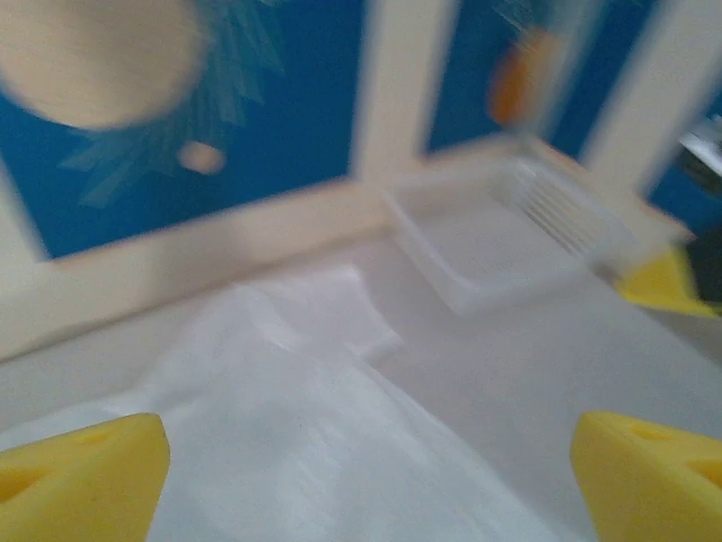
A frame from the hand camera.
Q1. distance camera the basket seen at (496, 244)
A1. Estimated at 80 centimeters.

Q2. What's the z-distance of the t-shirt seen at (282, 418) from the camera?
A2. About 52 centimeters.

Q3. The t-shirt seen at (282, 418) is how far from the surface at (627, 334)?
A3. 54 centimeters

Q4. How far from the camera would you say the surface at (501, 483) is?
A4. 49 centimeters from the camera.

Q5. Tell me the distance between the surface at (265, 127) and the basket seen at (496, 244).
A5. Somewhere around 46 centimeters.

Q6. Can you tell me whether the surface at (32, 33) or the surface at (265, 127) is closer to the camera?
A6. I'd say the surface at (32, 33).

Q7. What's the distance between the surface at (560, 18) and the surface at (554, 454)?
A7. Somewhere around 66 centimeters.

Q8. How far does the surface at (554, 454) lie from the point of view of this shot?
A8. 53 centimeters, roughly.

